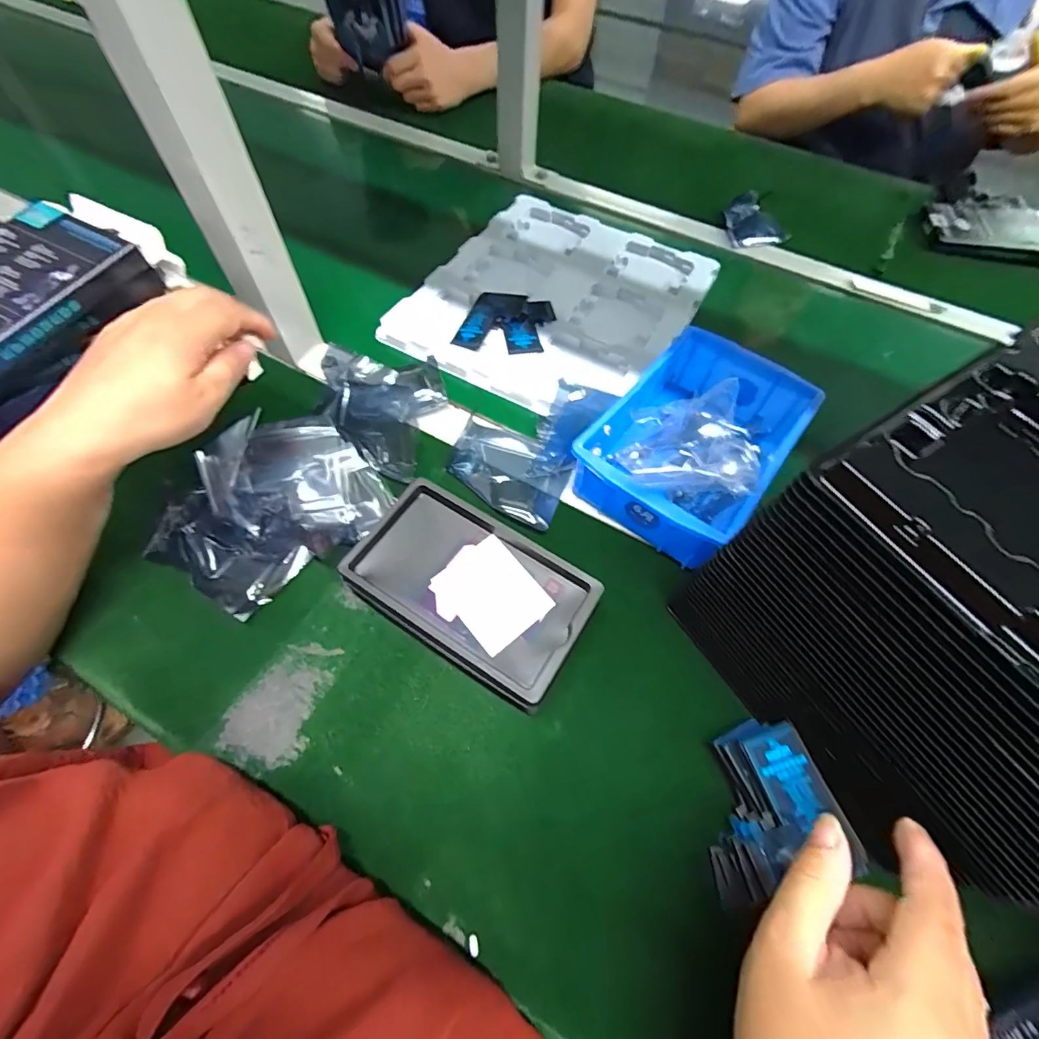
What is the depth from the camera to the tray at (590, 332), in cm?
51.8
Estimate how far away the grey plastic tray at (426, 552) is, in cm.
33.2
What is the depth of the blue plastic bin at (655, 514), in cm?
39.3
